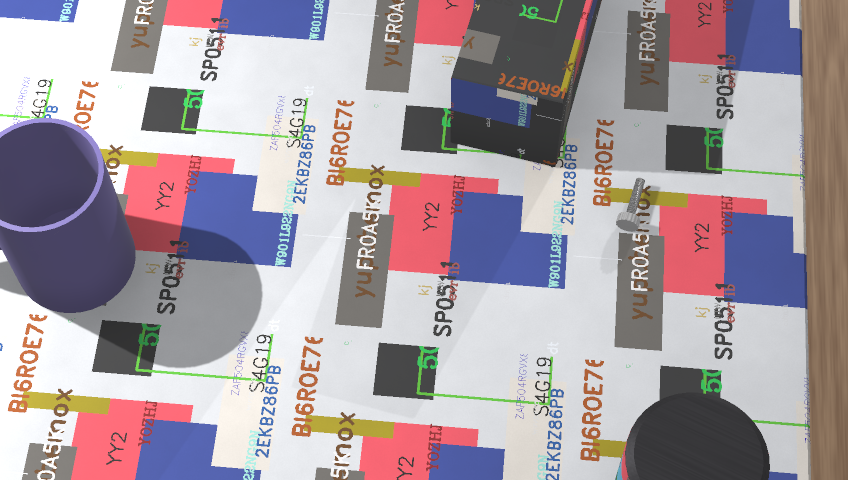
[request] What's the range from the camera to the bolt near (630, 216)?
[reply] 38.8 inches
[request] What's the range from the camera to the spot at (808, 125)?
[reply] 78.3 inches
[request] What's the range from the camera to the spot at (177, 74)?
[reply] 41.4 inches
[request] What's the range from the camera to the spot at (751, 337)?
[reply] 37.9 inches
